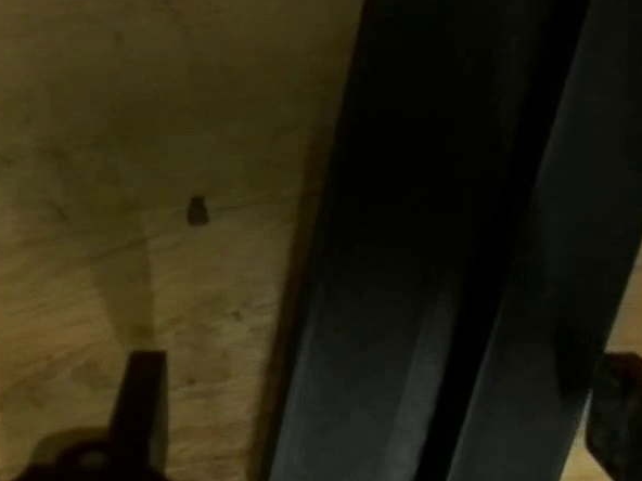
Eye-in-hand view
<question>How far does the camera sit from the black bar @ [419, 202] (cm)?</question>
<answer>16.2</answer>
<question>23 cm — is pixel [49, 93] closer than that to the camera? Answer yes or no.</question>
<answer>yes</answer>
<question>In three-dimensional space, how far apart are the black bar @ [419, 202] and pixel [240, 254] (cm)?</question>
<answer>3.9</answer>
